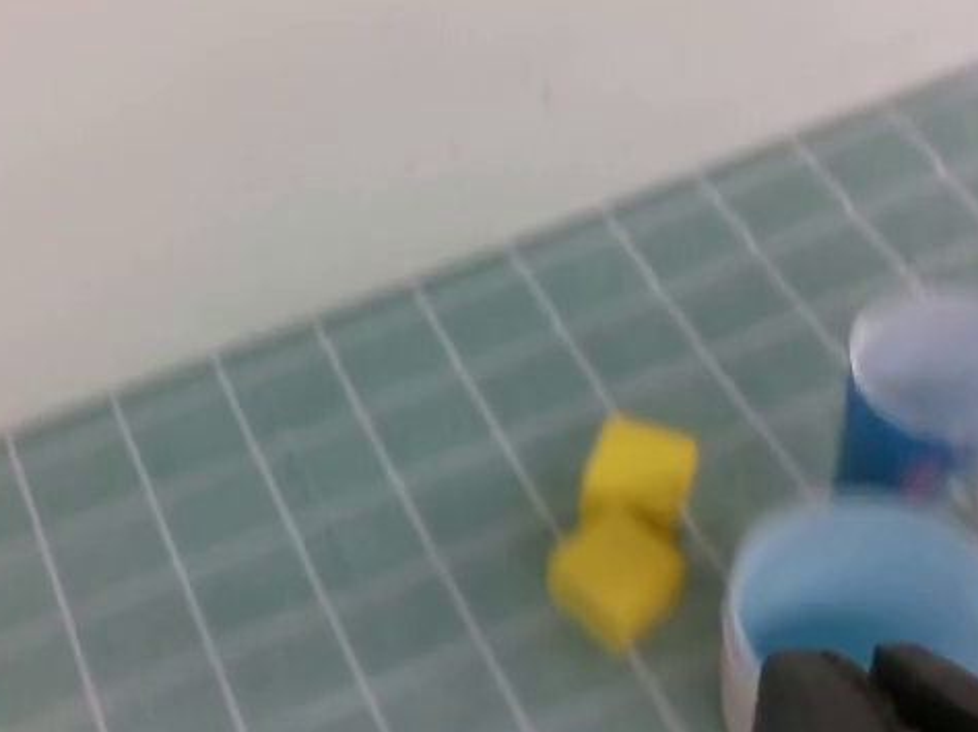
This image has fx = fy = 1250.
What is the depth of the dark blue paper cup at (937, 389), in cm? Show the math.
Physical size ≈ 6.5 cm
Opposite edges: (925, 495), (949, 291)
Size in pixels = √((949 - 925)² + (495 - 291)²) = 205 px
Distance = focal length · physical size / size in pixels = 1250 · 6.5 / 205 = 39.6 cm
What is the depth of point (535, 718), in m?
0.461
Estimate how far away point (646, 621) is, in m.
0.466
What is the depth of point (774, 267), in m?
0.571
